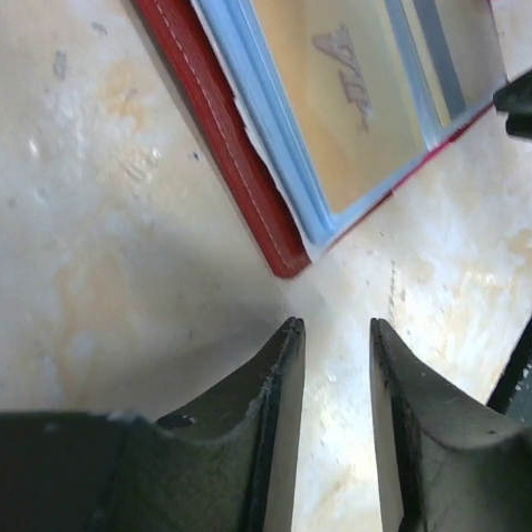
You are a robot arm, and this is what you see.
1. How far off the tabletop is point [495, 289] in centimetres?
0.0 centimetres
